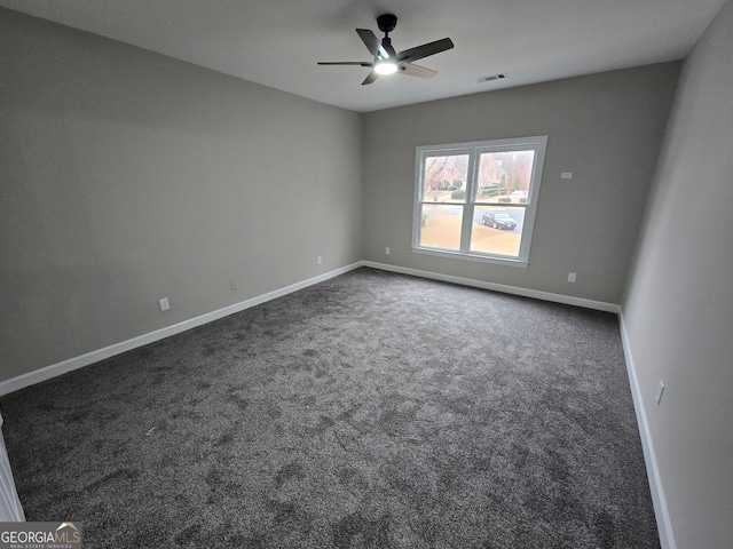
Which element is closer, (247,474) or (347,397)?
(247,474)

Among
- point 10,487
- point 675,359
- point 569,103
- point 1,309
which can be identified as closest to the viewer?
point 10,487

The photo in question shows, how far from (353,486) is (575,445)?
133cm

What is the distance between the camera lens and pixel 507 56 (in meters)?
2.73

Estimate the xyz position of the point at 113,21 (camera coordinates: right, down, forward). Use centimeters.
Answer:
(-177, -178, 212)

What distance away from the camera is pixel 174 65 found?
2.76 m

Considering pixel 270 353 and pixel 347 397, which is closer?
pixel 347 397

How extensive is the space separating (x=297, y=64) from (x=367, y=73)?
0.72 meters

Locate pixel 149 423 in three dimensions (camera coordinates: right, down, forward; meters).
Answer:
(-1.41, 0.97, 1.96)

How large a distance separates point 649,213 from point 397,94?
10.1 feet

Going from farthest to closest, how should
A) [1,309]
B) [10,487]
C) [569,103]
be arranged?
[569,103] > [1,309] > [10,487]

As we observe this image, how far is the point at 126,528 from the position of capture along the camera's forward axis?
4.43ft

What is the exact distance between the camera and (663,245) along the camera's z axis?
2236 mm

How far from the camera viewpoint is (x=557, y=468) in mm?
1643

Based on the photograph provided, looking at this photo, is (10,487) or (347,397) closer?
(10,487)

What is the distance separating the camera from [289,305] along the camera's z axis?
12.7 ft

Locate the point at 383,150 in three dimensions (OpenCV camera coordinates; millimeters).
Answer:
(271, -2027, 4922)

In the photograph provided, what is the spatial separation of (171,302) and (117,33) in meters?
2.27

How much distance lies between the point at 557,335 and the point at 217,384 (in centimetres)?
320

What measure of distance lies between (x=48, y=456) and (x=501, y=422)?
2703mm

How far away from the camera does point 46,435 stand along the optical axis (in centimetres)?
187

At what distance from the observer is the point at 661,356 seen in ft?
5.97

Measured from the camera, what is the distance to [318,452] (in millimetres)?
1743
